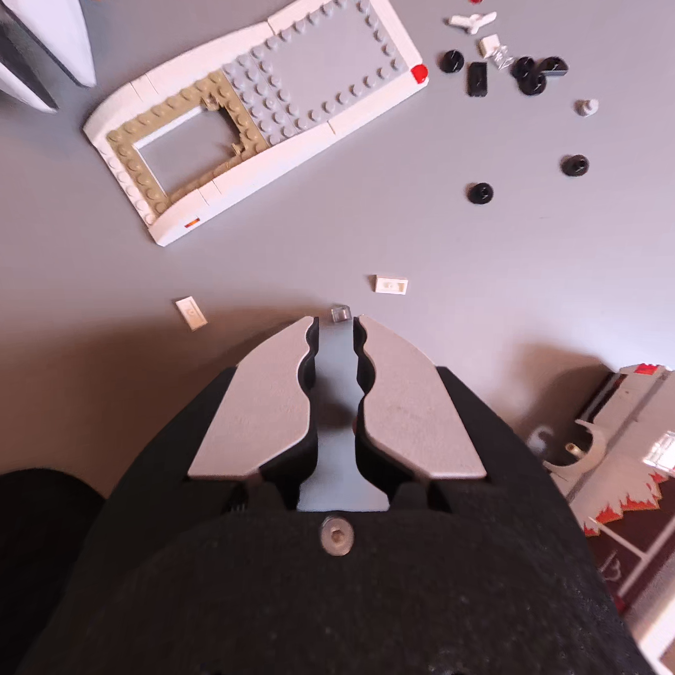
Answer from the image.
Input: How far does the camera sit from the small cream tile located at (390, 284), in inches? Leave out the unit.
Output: 5.9
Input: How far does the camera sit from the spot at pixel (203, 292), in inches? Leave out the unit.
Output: 5.8
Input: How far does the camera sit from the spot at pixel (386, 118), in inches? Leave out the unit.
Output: 5.9
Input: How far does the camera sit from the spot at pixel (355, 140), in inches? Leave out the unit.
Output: 5.9
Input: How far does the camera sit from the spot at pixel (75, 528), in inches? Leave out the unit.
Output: 5.2
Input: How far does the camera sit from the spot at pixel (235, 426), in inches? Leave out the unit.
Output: 2.9
